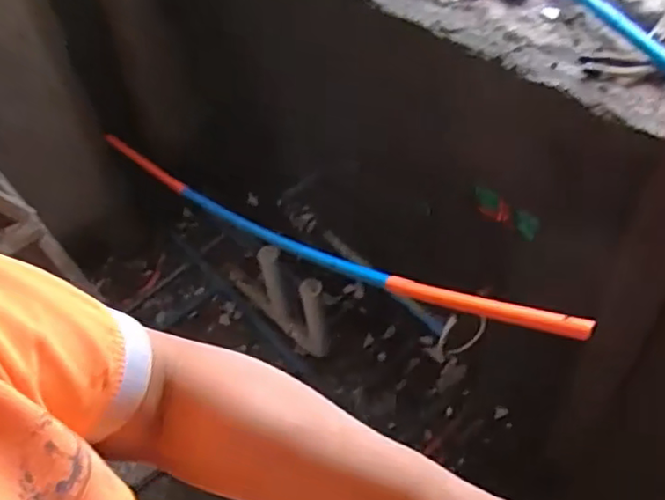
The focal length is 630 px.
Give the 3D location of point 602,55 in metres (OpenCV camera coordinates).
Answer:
(0.379, -0.272, 0.879)

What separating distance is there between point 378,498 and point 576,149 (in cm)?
72.5

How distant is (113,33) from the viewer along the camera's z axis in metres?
1.54

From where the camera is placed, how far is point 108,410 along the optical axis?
32.8 centimetres

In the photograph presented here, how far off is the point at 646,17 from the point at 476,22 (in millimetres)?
244

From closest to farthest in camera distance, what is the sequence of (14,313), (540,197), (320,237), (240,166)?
(14,313) < (540,197) < (320,237) < (240,166)

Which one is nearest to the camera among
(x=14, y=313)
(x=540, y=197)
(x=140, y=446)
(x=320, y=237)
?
(x=14, y=313)

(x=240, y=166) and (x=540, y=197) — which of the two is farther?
(x=240, y=166)

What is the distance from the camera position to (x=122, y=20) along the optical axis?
1.51 m

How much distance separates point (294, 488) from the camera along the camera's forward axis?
1.234 feet

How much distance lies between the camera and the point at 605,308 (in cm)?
106.8

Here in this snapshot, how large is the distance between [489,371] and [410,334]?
9.75 inches

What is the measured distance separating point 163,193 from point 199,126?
0.852ft

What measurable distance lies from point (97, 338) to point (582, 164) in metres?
0.81

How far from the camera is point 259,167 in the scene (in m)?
1.66

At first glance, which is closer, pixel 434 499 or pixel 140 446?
pixel 434 499

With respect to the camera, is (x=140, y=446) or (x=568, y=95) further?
(x=568, y=95)

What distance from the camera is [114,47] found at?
62.25 inches

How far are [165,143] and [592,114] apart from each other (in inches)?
49.07

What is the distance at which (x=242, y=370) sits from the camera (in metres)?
0.39

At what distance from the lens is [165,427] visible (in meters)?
0.37

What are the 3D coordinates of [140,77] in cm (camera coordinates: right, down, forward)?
(-49.7, -44.4, 161.8)

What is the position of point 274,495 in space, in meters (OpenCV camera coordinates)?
(-0.035, 0.150, 0.384)
